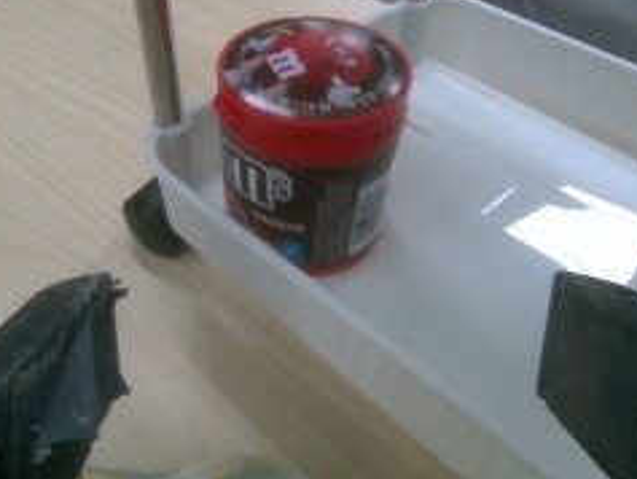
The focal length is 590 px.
* **range delta the surface at (x=329, y=415) minus the round red-lidded chocolate candy tub seen at (x=313, y=146):** 0.051 m.
* **the surface at (x=374, y=318) vs the surface at (x=57, y=119) farther:** The surface at (x=57, y=119).
* **the surface at (x=533, y=213) or the surface at (x=412, y=458) in front:** The surface at (x=412, y=458).
* **depth reading for the surface at (x=267, y=294):** 0.210 m.
* **range to the surface at (x=348, y=49):** 0.202 m.
